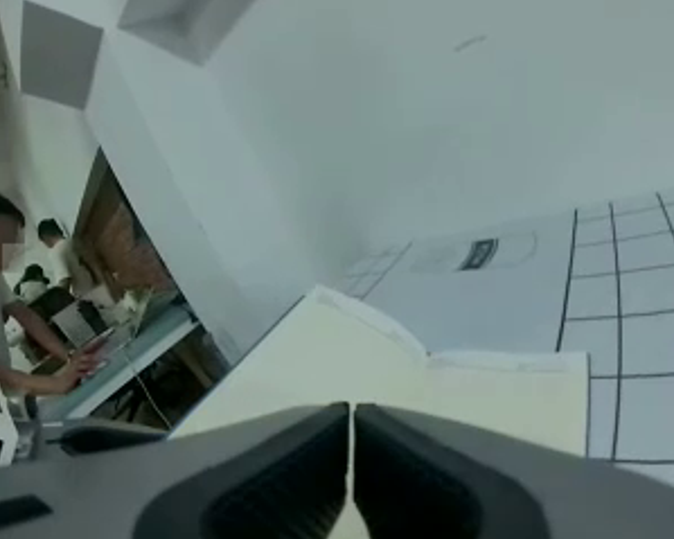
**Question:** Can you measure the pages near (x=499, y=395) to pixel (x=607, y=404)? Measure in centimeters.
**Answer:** Around 7.9 centimeters.

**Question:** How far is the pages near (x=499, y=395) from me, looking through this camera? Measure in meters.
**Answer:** Around 0.238 meters.

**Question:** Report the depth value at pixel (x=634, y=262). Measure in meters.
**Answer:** Around 0.279 meters.

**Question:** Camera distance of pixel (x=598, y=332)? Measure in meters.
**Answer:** Around 0.244 meters.

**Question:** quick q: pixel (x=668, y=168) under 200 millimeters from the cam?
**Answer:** No.

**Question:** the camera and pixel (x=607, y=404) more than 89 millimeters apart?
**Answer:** Yes.

